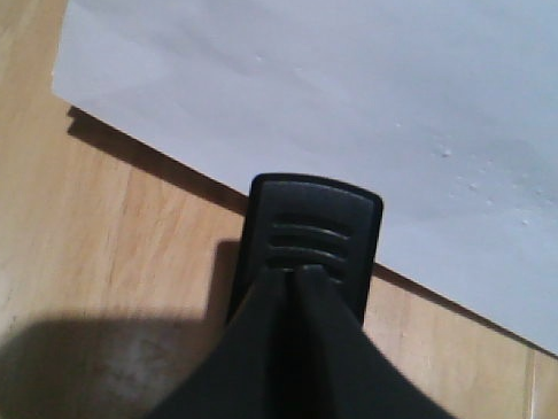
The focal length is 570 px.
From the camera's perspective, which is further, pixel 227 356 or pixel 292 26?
pixel 292 26

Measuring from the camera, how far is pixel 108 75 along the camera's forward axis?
22.1 centimetres

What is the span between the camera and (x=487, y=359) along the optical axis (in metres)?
0.22

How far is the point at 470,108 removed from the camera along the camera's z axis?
8.22 inches

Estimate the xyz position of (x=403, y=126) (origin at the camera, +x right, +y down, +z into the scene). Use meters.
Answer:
(0.048, -0.032, 0.216)

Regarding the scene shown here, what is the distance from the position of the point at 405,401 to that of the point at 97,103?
18.7 cm

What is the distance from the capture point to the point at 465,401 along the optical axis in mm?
212

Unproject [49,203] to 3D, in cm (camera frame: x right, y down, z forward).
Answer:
(-8.6, -0.2, 21.6)

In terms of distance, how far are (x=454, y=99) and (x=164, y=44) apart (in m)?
0.11

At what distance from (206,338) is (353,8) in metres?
0.13

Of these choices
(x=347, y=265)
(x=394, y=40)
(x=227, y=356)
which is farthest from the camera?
(x=394, y=40)

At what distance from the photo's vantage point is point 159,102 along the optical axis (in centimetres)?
22.1

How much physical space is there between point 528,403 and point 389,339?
5.4 cm

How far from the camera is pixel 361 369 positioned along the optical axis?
8.0 cm

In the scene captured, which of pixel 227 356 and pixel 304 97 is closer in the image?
pixel 227 356

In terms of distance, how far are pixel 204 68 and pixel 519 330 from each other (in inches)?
6.06

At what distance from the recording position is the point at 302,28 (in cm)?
20.9

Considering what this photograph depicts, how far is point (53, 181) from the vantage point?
0.712 feet

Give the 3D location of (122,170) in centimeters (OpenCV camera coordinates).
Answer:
(-6.1, -1.5, 22.0)

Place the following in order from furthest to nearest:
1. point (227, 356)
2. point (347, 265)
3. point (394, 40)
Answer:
point (394, 40)
point (347, 265)
point (227, 356)

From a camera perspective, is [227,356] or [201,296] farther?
[201,296]

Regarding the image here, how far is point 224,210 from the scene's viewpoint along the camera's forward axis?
0.22 metres

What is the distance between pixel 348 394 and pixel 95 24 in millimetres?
189
